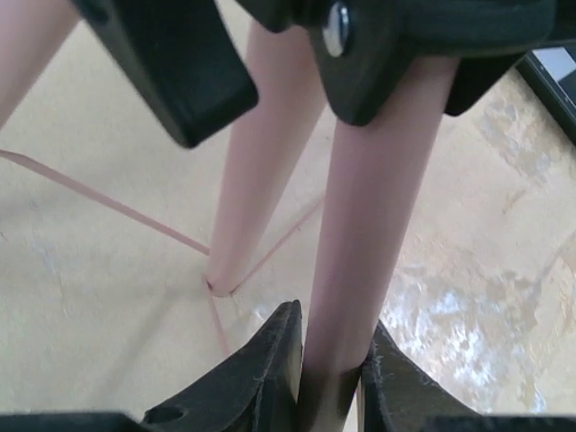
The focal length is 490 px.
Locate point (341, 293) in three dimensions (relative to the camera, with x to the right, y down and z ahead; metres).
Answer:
(0.009, 0.013, 0.082)

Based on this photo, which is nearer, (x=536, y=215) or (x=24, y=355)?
(x=24, y=355)

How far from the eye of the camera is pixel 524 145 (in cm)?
40.4

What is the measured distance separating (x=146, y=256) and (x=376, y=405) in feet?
0.858

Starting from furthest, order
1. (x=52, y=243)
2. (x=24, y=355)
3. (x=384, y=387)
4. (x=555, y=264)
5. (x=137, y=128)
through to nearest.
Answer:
(x=555, y=264) → (x=137, y=128) → (x=52, y=243) → (x=24, y=355) → (x=384, y=387)

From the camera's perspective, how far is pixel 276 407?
0.250ft

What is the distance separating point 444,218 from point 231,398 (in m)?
0.314

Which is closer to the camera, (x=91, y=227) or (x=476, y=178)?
(x=91, y=227)

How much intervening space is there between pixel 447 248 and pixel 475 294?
0.041m

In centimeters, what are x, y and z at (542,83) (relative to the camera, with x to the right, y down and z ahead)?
(22.6, -11.9, 40.8)

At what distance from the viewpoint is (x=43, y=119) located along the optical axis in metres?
0.334

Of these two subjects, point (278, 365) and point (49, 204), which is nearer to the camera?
point (278, 365)

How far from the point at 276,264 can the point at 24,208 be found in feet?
0.507

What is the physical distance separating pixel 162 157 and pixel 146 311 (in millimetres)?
102

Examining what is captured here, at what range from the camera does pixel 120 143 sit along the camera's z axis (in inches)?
13.30

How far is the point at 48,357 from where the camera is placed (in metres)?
0.289

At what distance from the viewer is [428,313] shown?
33.8cm

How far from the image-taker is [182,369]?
0.980 feet

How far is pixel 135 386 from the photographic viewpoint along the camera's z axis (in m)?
0.292

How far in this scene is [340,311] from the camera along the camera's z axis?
0.086 metres

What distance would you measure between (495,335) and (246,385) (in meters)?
0.308

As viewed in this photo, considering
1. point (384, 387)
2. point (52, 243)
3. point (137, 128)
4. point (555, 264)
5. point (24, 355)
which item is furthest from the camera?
point (555, 264)

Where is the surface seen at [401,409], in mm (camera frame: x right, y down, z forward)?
(17, 30, 71)
